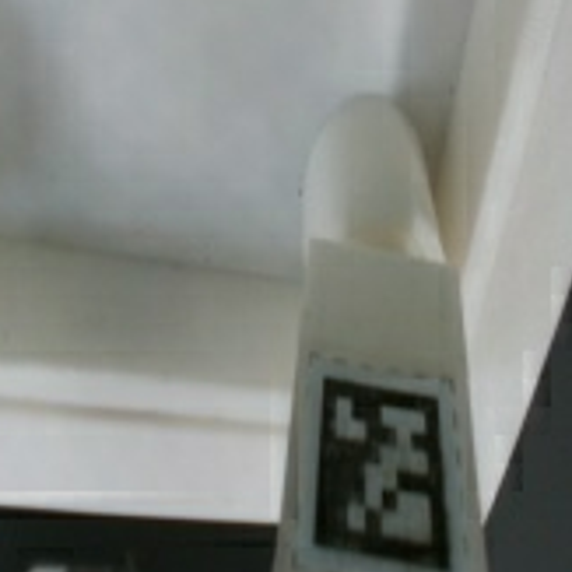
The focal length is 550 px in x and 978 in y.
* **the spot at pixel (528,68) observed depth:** 10.8 cm
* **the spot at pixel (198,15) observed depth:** 13.1 cm
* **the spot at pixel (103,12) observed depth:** 13.0 cm
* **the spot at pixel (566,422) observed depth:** 18.6 cm
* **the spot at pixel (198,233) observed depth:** 15.2 cm
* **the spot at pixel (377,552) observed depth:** 8.1 cm
